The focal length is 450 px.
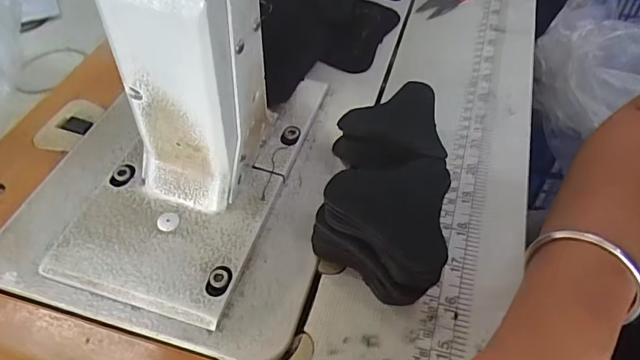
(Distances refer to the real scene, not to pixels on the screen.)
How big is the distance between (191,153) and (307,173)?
0.274 feet

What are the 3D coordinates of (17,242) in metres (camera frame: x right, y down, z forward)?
(-0.167, 0.034, 0.268)

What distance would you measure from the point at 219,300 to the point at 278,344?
39 millimetres

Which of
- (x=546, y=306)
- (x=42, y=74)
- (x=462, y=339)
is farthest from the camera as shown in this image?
(x=42, y=74)

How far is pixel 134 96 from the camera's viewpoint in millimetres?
233

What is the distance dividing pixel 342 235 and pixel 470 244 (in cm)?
9.1

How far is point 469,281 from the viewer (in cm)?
26.0

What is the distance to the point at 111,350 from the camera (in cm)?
24.3

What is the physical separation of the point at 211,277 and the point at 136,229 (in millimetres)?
53

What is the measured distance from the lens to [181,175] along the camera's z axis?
27.0 cm

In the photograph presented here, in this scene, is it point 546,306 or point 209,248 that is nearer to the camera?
point 546,306

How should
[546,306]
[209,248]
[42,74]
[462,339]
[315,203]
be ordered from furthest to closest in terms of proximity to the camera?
[42,74]
[315,203]
[209,248]
[462,339]
[546,306]

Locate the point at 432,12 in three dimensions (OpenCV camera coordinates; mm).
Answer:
(114, -170, 444)

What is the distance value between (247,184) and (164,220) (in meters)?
0.053

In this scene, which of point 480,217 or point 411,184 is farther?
point 480,217

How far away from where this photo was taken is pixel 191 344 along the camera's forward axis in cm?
24.4

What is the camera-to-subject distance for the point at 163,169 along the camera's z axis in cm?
27.2

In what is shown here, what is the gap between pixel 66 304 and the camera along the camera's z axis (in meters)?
0.254

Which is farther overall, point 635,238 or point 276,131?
point 276,131

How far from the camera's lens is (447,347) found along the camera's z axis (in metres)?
0.238

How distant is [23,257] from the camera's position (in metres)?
0.263

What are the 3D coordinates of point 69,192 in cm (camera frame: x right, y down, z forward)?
(-15.1, 0.7, 28.8)

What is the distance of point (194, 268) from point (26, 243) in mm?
95
